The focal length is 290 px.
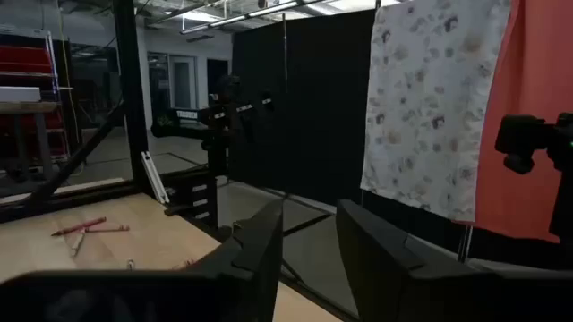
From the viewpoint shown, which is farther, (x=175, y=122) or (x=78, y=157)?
(x=175, y=122)

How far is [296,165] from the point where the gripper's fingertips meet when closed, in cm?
229.7

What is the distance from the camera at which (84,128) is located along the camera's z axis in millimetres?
3920

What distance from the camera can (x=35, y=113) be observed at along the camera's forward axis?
2162 mm

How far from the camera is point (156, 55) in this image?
13.565ft

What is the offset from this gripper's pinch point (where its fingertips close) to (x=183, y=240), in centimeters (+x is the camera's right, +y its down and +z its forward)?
(-20.1, 12.0, 41.5)

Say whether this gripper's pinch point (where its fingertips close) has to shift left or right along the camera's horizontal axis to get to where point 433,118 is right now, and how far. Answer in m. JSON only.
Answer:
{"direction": "right", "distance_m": 0.307}

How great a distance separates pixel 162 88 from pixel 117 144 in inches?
42.03

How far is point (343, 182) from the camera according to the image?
84.28 inches

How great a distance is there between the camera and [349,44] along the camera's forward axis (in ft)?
6.47

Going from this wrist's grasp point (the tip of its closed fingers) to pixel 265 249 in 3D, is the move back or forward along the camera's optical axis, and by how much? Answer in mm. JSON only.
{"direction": "back", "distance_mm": 43}

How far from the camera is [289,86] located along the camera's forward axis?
91.64 inches

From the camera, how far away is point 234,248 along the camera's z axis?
67mm

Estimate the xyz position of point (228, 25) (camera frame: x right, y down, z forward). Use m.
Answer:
(-0.898, -2.079, 4.335)

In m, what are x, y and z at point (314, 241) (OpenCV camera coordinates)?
(0.190, 0.569, 2.105)

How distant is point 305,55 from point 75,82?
11.289ft

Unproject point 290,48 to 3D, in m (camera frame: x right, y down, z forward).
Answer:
(0.016, -0.908, 2.283)

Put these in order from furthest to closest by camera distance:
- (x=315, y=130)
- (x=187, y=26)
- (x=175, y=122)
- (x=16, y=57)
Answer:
(x=187, y=26), (x=16, y=57), (x=315, y=130), (x=175, y=122)

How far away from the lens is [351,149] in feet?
6.76

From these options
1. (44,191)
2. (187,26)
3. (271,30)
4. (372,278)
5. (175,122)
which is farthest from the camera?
(187,26)

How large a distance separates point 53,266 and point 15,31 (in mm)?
4099

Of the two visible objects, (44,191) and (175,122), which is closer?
(44,191)

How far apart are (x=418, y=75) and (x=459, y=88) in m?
0.09

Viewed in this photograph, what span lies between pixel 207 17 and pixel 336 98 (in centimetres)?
310.4

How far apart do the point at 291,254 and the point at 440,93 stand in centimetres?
156.7

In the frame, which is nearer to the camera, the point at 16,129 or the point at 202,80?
the point at 16,129

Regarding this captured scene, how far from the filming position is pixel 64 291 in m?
0.03
